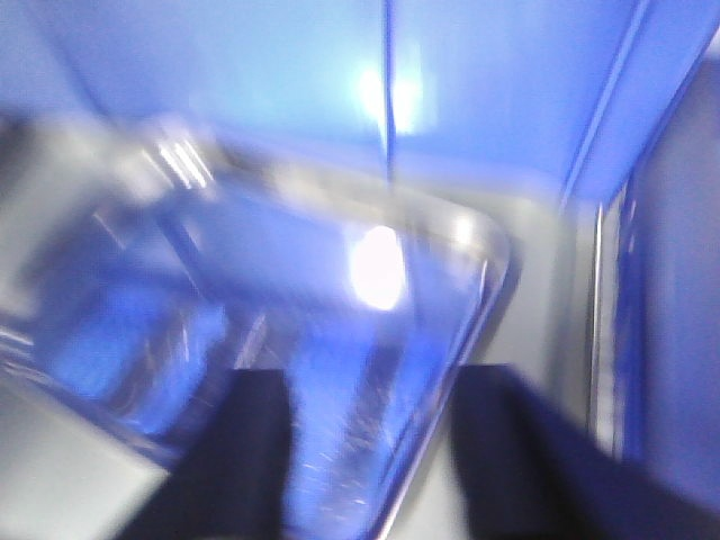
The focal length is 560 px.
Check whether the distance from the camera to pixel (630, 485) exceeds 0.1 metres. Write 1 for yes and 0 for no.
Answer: 0
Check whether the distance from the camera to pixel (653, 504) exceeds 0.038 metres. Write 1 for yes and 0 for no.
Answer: 1
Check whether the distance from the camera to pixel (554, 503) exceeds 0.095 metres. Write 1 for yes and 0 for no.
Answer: 0
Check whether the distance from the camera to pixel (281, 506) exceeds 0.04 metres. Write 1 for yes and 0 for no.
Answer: 1
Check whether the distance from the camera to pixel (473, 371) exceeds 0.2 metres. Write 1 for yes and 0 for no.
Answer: 0
